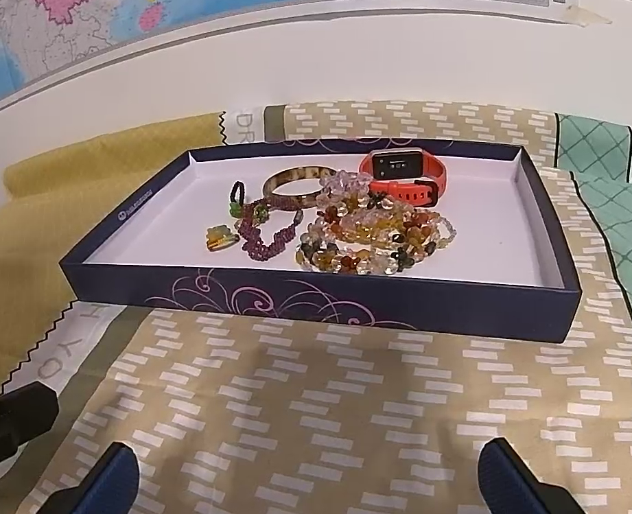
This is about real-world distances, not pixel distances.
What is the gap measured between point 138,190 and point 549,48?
396 mm

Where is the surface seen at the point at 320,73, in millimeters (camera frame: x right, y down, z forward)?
(6, -192, 409)

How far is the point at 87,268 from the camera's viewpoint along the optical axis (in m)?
0.23

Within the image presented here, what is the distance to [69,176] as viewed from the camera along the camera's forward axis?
0.52 metres

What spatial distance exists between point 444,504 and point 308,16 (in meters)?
0.42

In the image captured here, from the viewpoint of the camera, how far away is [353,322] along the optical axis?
0.20m

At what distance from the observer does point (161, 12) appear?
0.40m

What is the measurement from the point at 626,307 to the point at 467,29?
292mm

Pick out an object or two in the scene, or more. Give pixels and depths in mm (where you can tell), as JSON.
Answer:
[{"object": "orange smartwatch", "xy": [403, 176]}, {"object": "small yellow-orange pendant", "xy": [221, 238], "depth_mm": 277}, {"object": "dark purple beaded strand", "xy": [270, 238]}]

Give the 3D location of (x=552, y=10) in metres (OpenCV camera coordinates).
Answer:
(0.222, -0.246, 0.307)

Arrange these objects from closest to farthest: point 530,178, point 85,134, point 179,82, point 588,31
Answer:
point 530,178 < point 588,31 < point 179,82 < point 85,134

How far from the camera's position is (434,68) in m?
0.38

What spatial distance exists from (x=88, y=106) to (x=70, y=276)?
360 millimetres

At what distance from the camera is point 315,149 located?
1.164 feet

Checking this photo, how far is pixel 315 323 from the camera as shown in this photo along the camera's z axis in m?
0.21

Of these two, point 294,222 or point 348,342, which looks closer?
point 348,342

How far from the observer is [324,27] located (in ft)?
1.25

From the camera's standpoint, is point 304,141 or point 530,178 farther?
point 304,141
